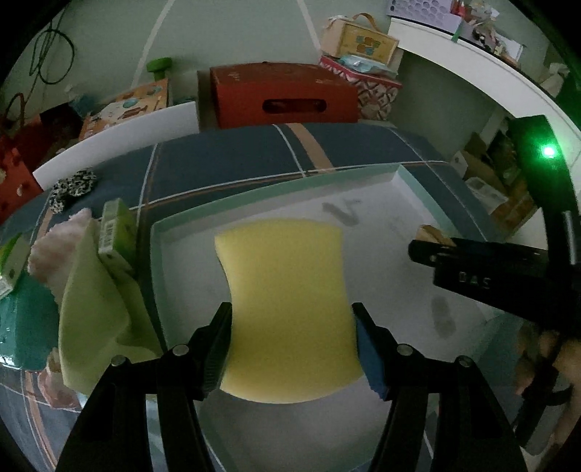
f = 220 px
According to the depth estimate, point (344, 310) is 4.1 in from the camera.
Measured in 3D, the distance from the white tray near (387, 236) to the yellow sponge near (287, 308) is 6.5 in.
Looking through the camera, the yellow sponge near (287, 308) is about 4.0 in away.
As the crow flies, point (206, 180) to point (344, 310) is 8.6 in.
